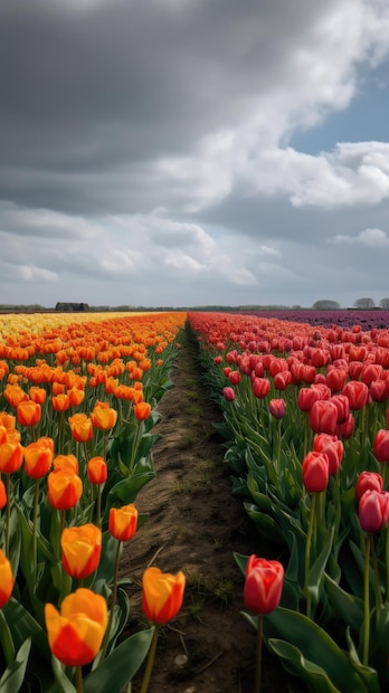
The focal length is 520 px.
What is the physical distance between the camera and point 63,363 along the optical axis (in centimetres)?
617

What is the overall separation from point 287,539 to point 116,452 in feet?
7.03

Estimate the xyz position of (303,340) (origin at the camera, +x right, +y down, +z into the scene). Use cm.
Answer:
(132, -7, 633)

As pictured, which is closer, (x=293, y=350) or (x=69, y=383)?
(x=69, y=383)

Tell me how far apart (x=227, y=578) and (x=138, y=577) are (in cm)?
62

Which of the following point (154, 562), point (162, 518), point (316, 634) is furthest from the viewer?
point (162, 518)

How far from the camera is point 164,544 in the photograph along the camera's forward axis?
398 centimetres

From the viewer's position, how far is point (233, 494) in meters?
4.85

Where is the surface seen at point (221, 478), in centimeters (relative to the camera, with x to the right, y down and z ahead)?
(28, 137, 541)

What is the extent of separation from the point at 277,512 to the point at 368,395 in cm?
96

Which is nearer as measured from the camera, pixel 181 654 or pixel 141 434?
pixel 181 654

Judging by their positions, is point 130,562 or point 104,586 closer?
point 104,586

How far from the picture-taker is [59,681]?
5.52 ft

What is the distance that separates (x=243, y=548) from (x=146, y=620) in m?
0.96

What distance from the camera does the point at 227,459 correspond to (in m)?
5.05

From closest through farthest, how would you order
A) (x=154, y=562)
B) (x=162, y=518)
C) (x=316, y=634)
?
(x=316, y=634), (x=154, y=562), (x=162, y=518)

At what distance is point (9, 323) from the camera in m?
13.0

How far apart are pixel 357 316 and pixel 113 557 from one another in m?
25.0

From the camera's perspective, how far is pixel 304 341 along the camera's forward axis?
633 centimetres

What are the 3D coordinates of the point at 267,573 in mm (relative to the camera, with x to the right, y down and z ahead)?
(205, 639, 1467)

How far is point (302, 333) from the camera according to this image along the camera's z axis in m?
8.20

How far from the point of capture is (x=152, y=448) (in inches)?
279

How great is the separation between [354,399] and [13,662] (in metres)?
2.14
